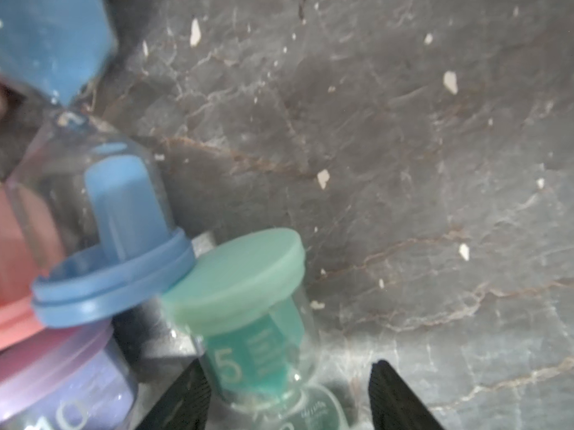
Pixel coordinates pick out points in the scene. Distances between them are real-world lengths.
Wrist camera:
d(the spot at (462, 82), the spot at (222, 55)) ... 3.1 inches.
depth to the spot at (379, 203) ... 4.0 inches.
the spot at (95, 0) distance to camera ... 3.0 inches.
